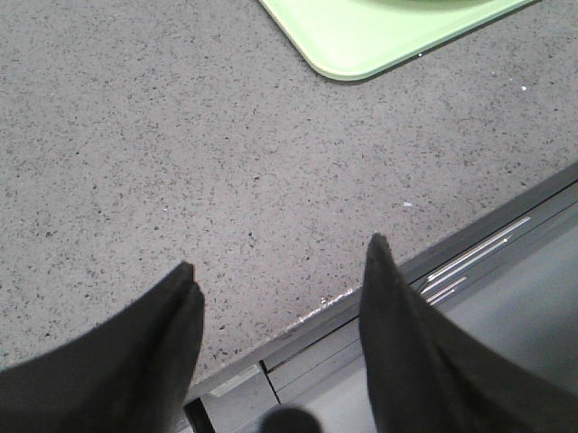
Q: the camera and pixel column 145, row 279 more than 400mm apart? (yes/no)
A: No
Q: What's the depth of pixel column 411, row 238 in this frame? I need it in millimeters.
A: ~275mm
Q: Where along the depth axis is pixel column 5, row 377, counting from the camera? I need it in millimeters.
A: ~67mm
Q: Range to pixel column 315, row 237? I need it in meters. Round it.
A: ~0.28m
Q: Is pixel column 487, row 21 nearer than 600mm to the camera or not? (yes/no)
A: Yes
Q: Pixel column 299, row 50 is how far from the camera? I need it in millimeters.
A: ~346mm
